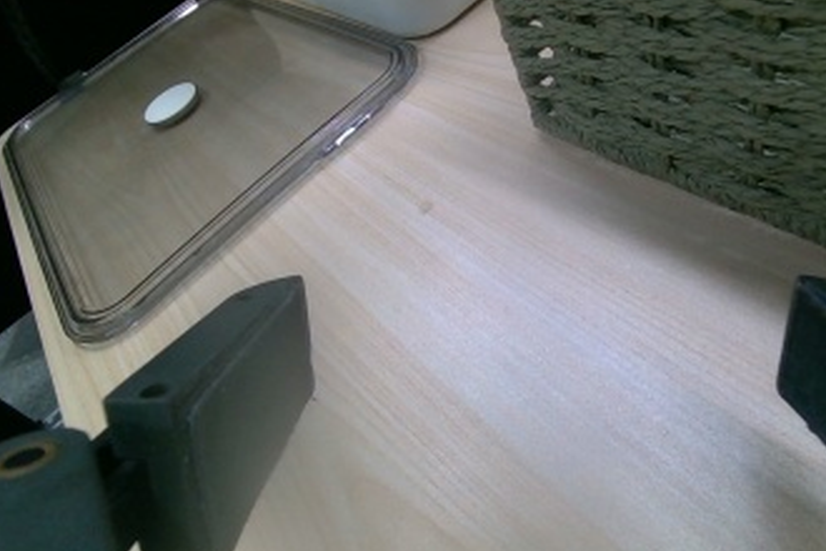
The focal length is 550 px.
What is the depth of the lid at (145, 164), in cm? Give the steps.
True size ≈ 20.5 cm
Edges: (40, 255), (321, 13)
Size in pixels = √((321 - 40)² + (255 - 13)²) = 371 px
Depth = focal length × true size / size in pixels = 550 × 20.5 / 371 = 30.4 cm
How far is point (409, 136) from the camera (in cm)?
23.6
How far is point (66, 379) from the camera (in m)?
0.216
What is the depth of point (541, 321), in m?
0.160
